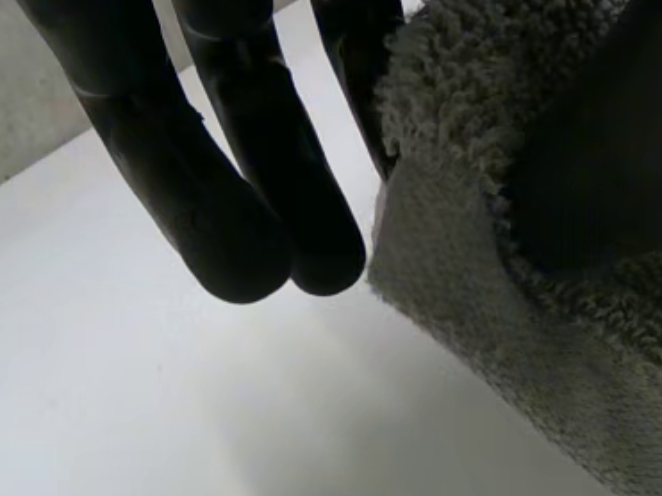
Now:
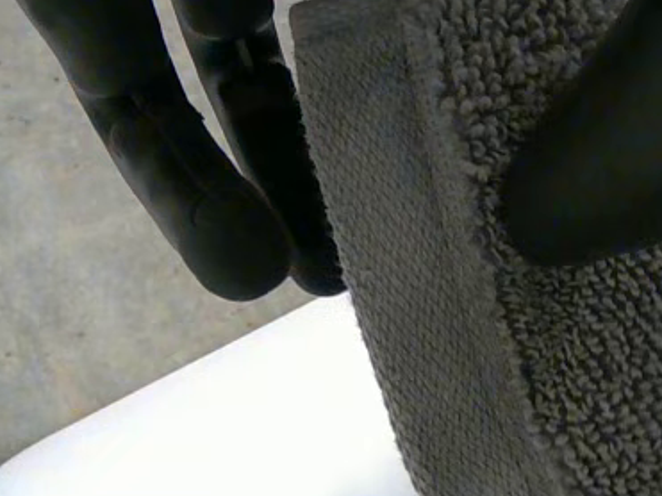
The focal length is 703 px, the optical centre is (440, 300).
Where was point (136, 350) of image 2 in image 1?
out of view
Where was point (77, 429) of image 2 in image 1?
out of view
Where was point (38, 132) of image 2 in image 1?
out of view
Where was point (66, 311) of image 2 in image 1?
out of view
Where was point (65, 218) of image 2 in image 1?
out of view
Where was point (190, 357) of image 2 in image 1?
out of view
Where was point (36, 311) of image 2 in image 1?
out of view
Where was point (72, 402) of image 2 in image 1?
out of view
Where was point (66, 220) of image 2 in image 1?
out of view
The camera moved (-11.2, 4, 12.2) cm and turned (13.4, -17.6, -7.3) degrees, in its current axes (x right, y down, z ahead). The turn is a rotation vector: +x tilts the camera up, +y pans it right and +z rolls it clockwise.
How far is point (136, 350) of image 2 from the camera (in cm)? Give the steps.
Match in image 1: out of view, so can't triangulate
Depth ≈ 52.4 cm
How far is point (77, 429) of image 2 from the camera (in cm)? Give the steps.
Match in image 1: out of view, so can't triangulate
Depth ≈ 50.8 cm
